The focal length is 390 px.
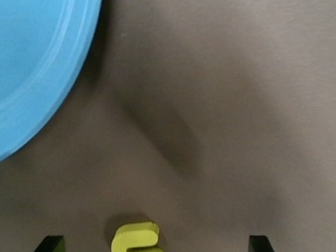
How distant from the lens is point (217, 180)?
18.4 cm

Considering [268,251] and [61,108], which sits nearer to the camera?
[268,251]

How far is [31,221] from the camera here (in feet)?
0.656

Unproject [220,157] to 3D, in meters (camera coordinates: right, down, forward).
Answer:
(0.024, 0.014, 0.181)

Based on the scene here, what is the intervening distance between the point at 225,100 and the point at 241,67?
0.055ft

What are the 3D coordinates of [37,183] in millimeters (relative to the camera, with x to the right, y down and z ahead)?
(-64, 28, 193)

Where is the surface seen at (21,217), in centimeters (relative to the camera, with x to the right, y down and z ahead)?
(-7.4, 4.6, 20.0)

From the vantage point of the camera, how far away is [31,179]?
0.632ft

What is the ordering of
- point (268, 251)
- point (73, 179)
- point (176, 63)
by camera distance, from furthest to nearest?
1. point (73, 179)
2. point (176, 63)
3. point (268, 251)

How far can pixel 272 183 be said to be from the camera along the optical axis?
0.182 metres

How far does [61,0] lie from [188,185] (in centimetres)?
10.1

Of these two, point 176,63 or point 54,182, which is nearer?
point 176,63

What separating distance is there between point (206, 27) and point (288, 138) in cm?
6.3

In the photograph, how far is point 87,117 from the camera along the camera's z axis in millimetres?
180

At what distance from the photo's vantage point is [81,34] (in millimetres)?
146

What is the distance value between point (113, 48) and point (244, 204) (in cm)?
9.6

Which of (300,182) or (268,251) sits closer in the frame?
(268,251)

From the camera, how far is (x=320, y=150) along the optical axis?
17.5 centimetres

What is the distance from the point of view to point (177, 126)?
17.8 centimetres

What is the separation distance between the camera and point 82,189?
19.2cm

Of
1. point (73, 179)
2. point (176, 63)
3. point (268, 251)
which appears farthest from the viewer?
point (73, 179)

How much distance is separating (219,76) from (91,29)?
5.9 cm

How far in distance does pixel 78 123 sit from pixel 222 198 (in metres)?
0.077
